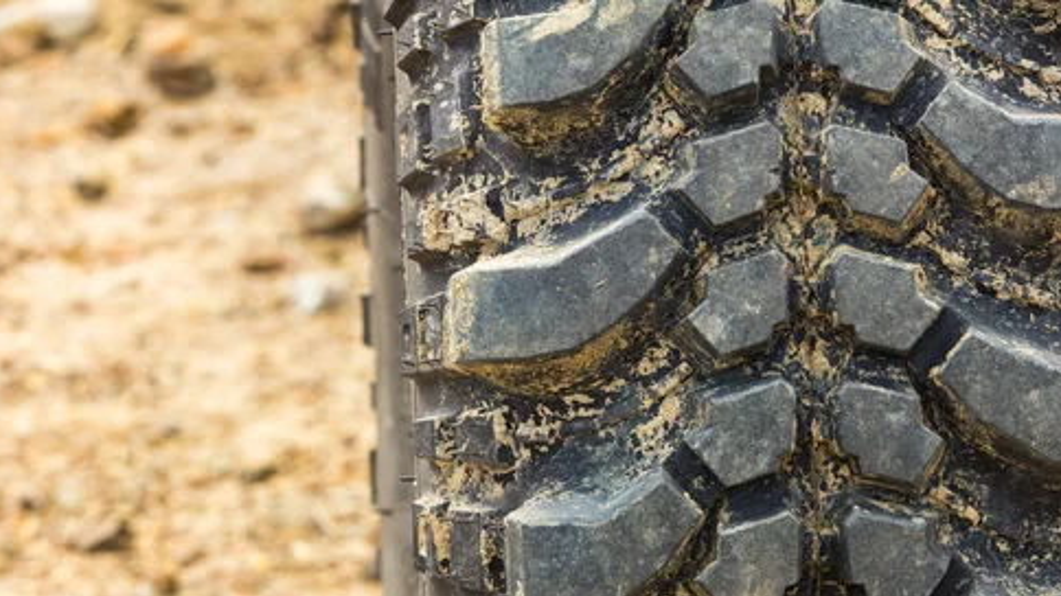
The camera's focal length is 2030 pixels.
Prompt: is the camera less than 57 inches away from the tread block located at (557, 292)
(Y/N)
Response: Y

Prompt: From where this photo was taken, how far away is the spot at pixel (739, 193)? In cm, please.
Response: Around 78.5 centimetres.

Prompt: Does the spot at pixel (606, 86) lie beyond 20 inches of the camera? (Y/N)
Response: Y

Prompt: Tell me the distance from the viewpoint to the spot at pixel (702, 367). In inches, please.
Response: The camera is 31.3 inches from the spot at pixel (702, 367).

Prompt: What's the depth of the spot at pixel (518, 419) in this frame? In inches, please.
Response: Estimated at 32.4 inches.

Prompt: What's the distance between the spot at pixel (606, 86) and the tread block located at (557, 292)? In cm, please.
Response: I get 8.3 centimetres.

